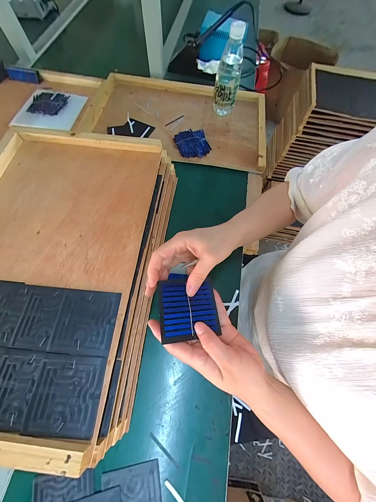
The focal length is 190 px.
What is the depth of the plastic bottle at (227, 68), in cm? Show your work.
Edges: (237, 20), (221, 116)
True size ≈ 25.5 cm
Size in pixels = sqrt((237 - 221)^2 + (116 - 20)^2) = 97 px
Distance = focal length * true size / size in pixels = 190 * 25.5 / 97 = 49.9 cm
